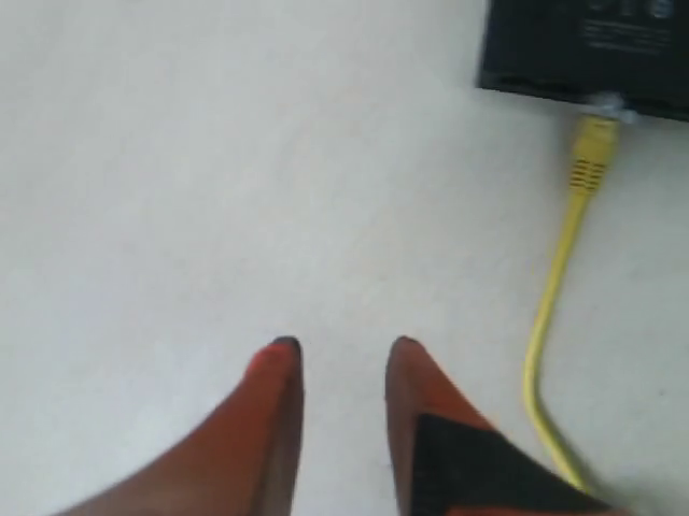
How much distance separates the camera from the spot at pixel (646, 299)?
18.4cm
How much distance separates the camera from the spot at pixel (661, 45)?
15.4cm
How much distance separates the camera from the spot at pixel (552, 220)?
18.7cm
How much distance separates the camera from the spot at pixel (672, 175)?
18.0cm
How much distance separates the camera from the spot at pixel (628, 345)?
18.5cm
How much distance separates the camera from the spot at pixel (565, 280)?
18.7cm
